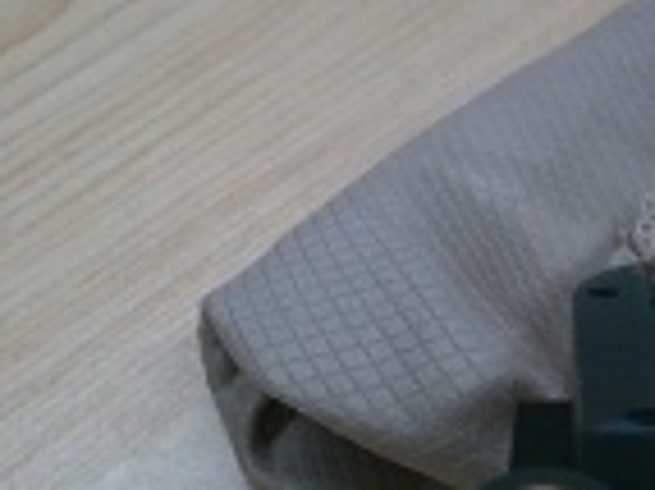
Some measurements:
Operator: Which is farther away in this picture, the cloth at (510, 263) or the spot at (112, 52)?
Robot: The spot at (112, 52).
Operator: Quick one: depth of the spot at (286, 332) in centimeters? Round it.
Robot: About 12 cm.
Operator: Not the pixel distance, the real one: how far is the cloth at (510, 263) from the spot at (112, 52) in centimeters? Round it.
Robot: About 12 cm.
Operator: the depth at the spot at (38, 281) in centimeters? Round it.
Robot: About 18 cm.
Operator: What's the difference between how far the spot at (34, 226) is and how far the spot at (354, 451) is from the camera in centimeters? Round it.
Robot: About 4 cm.
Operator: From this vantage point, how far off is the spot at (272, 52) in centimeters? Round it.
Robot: About 21 cm.
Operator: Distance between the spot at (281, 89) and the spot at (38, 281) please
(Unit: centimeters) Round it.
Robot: About 6 cm.
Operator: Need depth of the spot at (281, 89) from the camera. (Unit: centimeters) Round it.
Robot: About 20 cm.
